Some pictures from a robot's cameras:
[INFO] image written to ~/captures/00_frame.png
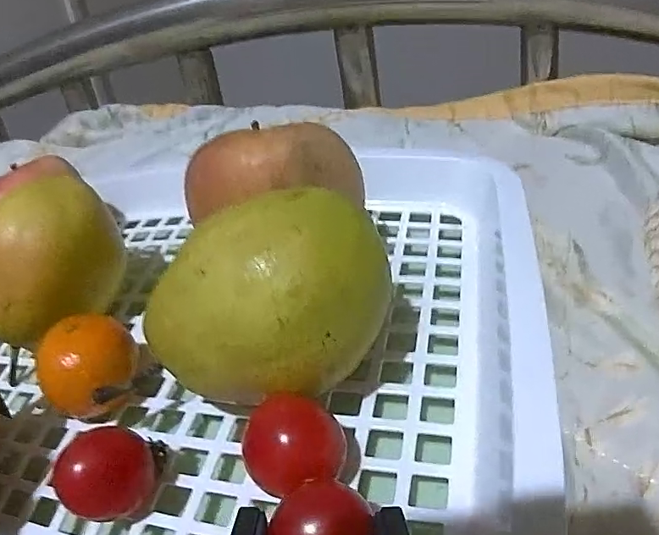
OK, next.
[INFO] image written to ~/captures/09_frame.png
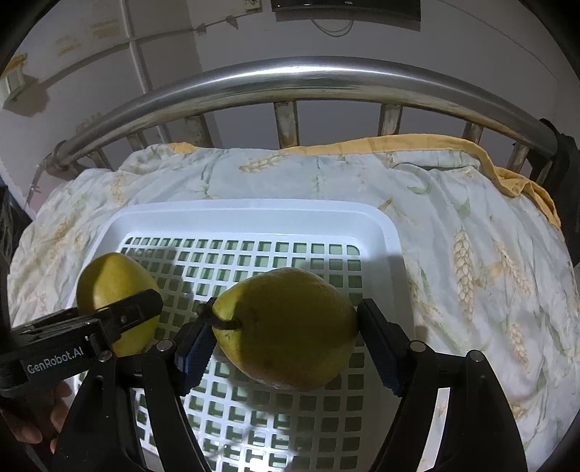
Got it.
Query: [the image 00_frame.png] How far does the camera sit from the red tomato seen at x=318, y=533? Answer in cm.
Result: 10.3
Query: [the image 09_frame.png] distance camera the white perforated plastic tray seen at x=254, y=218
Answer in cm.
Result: 20.0
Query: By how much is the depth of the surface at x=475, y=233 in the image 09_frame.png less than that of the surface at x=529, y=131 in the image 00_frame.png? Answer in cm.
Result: 17.3
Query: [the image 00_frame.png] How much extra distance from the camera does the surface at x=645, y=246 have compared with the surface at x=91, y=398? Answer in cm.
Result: 5.8
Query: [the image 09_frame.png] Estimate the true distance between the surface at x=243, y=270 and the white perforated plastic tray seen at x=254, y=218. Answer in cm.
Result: 4.8
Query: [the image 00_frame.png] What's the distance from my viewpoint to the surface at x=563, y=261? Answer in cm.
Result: 22.2
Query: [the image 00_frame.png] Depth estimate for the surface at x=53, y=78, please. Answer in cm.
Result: 44.1
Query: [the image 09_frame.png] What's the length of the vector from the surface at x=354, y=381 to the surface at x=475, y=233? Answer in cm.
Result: 19.6
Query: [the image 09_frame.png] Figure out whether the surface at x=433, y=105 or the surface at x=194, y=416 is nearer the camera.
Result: surface at x=194, y=416
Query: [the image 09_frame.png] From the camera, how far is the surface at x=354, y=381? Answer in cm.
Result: 12.7
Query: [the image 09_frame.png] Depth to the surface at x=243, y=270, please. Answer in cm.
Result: 18.5
